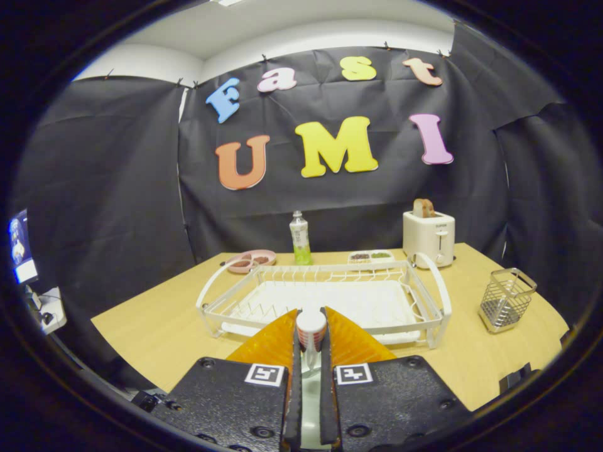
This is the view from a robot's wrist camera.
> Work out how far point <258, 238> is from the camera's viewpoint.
99.0 centimeters
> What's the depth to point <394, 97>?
70.8 centimeters
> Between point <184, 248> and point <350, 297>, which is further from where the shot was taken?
point <184, 248>
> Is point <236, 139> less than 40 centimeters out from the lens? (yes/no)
no
